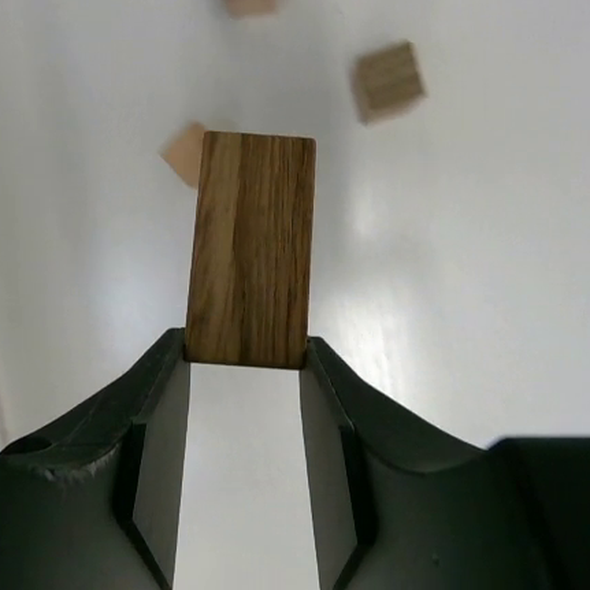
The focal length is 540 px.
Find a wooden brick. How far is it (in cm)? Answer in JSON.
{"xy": [252, 233], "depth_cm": 13.5}
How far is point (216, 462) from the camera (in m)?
0.384
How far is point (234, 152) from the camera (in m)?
0.139
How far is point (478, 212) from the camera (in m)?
0.338
